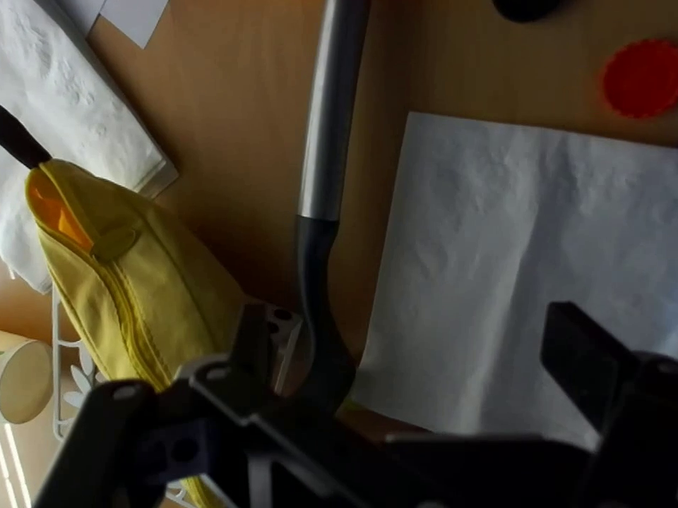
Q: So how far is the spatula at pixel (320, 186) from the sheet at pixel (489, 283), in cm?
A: 9.7
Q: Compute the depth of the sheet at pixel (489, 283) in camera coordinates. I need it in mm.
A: 262
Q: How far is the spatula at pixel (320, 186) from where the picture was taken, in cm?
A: 25.3
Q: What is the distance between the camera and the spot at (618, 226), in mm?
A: 243
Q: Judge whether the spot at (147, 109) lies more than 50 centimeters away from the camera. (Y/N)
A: N
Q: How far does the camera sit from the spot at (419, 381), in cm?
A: 28.0
